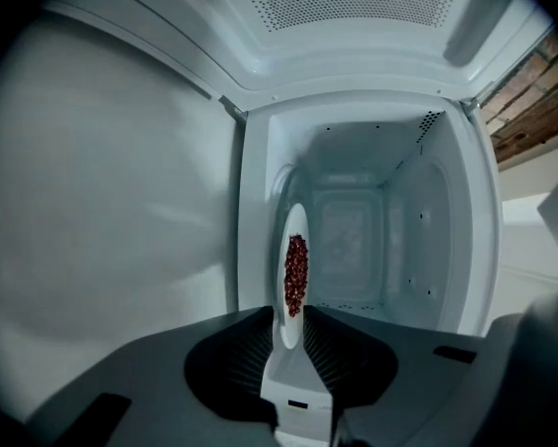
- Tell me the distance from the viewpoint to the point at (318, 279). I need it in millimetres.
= 355
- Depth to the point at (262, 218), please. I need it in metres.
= 0.133
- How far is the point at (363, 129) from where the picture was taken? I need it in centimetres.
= 14.9
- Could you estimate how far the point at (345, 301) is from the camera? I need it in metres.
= 0.314
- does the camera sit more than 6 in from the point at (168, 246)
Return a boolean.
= false
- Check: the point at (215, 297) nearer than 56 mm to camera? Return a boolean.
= false
